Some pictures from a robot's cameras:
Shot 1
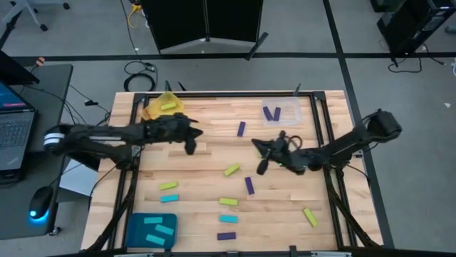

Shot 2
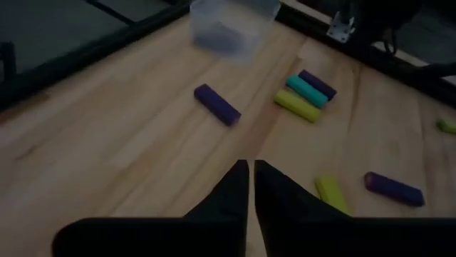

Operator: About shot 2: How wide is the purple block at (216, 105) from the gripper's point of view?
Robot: 26 mm
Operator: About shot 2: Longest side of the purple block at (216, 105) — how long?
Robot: 79 mm
